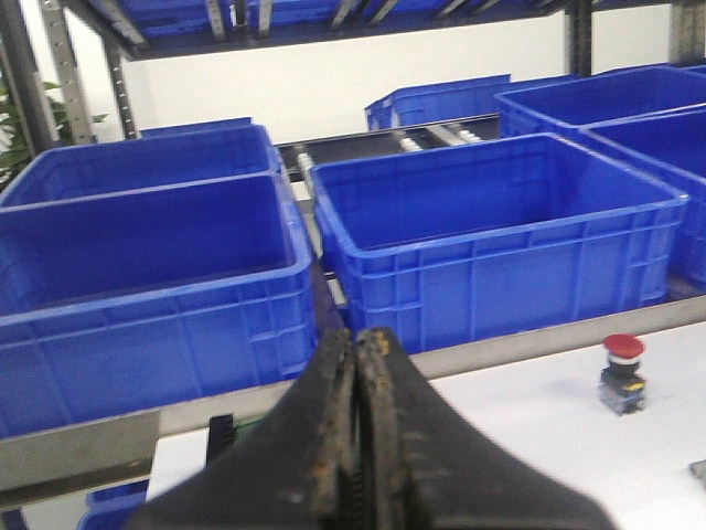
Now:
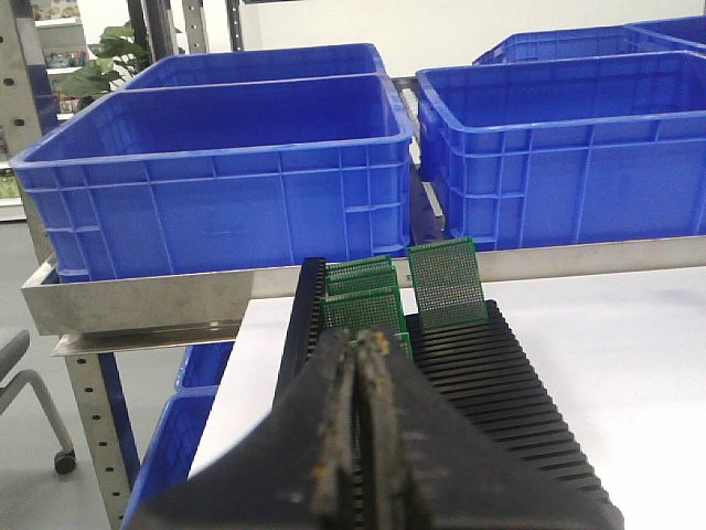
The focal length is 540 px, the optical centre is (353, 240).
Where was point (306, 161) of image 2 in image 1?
[205, 299]
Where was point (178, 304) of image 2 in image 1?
[78, 454]
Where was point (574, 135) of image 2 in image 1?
[458, 249]
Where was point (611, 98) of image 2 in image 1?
[490, 178]
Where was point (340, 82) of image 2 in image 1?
[235, 183]
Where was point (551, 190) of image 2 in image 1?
[444, 296]
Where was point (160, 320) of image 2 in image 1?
[60, 474]
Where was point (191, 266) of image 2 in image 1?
[89, 414]
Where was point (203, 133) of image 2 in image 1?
[93, 243]
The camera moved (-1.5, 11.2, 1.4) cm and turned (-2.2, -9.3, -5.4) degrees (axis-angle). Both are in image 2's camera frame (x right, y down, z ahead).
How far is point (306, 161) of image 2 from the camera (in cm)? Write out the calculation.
Same point in image 1: (205, 299)
Lens distortion: small
Corrected for the turn = (205, 299) rotated by (2.2, 9.3, 5.4) degrees = (292, 267)
Disparity in y = 267 - 161 = 106 px
Pixels from centre = 267 - 240 = 27 px
Depth = (focal length · move down - pixels from centre · move ahead) / disparity = (540 · 11.2 - 27 · 1.4) / 106 = (6048 - 37.8) / 106 = 6010.2 / 106 = 56.7 cm
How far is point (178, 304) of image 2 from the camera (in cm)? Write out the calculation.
Same point in image 1: (78, 454)
Lens distortion: small
Corrected for the turn = (78, 454) rotated by (2.2, 9.3, 5.4) degrees = (167, 396)
Disparity in y = 396 - 304 = 92 px
Pixels from centre = 396 - 240 = 156 px
Depth = (focal length · move down - pixels from centre · move ahead) / disparity = (540 · 11.2 - 156 · 1.4) / 92 = (6048 - 218.4) / 92 = 5829.6 / 92 = 63.4 cm
